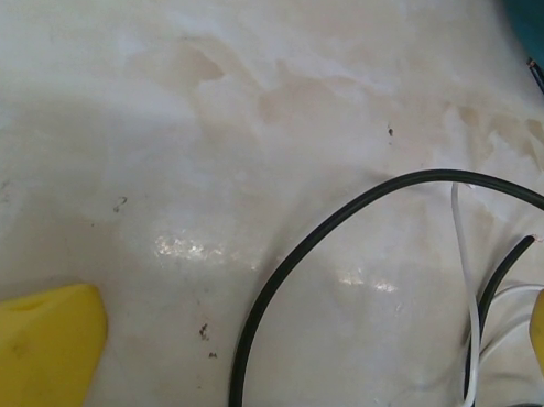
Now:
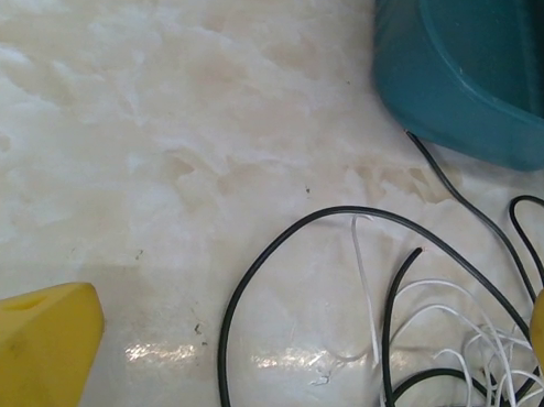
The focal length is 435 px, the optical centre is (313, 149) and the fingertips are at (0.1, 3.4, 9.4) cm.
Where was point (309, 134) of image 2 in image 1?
[402, 47]
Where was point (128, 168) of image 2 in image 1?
[116, 57]
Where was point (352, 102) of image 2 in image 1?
[466, 9]
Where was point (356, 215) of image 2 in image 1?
[459, 184]
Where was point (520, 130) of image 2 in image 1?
out of view
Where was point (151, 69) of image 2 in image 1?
out of view
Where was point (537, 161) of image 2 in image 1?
out of view
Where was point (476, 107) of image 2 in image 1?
out of view
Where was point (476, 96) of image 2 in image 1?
out of view
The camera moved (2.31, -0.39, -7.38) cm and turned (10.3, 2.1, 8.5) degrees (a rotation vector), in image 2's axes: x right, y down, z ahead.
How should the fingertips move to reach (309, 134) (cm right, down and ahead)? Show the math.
Match in image 1: (402, 47)
Lens distortion: small
With the camera's turn undone = (402, 47) rotated by (-10.3, -2.1, -8.5) degrees = (374, 117)
Parallax in x = 374 - 309 = 65 px
Pixels from centre = 374 - 313 = 61 px
Depth = (focal length * move right - pixels from centre * move ahead) / parallax = (435 * 2.31 - 61 * (-7.38)) / 65 = (1004.85 - (-450.18)) / 65 = 1455.03 / 65 = 22.4 cm
Right of the camera = (x - centre x) * depth / focal length = (309 - 313) * 22.4 / 435 = -0.2 cm
Down from the camera = (y - centre y) * depth / focal length = (134 - 149) * 22.4 / 435 = -0.8 cm
Offset = (right, down, depth) - fingertips = (-0.2, -0.8, 22.4) - (0.1, 3.4, 9.4) = (-0.3, -4.2, 13.0) cm
If I closed now, would that point be between the fingertips? no
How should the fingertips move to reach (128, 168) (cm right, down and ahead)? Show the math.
Match in image 1: (116, 57)
Lens distortion: small
With the camera's turn undone = (116, 57) rotated by (-10.3, -2.1, -8.5) degrees = (94, 166)
Parallax in x = 94 - 128 = -34 px
Pixels from centre = 94 - 313 = -219 px
Depth = (focal length * move right - pixels from centre * move ahead) / parallax = (435 * 2.31 - (-219) * (-7.38)) / (-34) = (1004.85 - 1616.22) / (-34) = -611.37 / (-34) = 18.0 cm
Right of the camera = (x - centre x) * depth / focal length = (128 - 313) * 18.0 / 435 = -7.7 cm
Down from the camera = (y - centre y) * depth / focal length = (168 - 149) * 18.0 / 435 = 0.8 cm
Offset = (right, down, depth) - fingertips = (-7.7, 0.8, 18.0) - (0.1, 3.4, 9.4) = (-7.8, -2.6, 8.6) cm
If I closed now, would that point be between the fingertips? no
